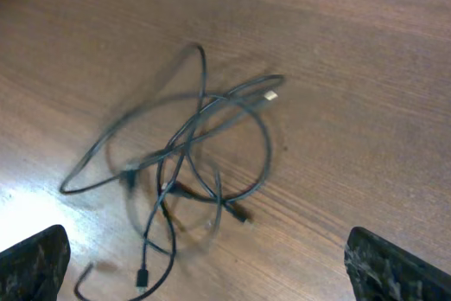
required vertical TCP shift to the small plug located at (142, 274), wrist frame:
26 cm down
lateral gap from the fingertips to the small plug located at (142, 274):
9 cm to the left
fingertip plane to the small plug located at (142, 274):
21 cm
